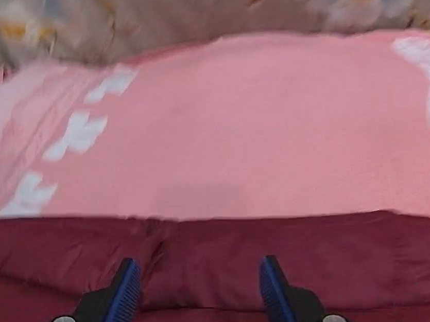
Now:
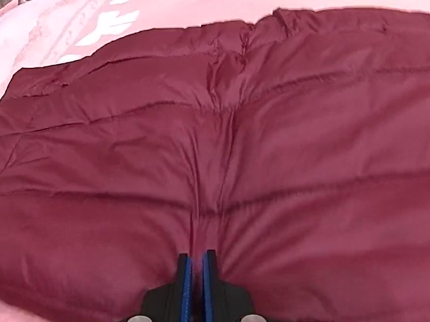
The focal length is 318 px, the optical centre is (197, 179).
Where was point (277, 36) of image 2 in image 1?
[198, 265]
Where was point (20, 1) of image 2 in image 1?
[5, 71]
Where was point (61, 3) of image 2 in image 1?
[38, 90]
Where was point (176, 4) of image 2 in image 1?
[144, 117]
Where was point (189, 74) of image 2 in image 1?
hidden
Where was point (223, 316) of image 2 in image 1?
on the gripper
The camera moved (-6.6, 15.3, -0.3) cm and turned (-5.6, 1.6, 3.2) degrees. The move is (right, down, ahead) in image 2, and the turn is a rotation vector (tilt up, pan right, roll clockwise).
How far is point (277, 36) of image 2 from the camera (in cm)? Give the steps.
Match in image 1: (198, 265)
Lens distortion: too large to triangulate
Depth by eye ≈ 22.8 cm
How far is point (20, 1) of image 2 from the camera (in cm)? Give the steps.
Match in image 1: (5, 71)
Lens distortion: too large to triangulate
Depth by eye ≈ 64.8 cm
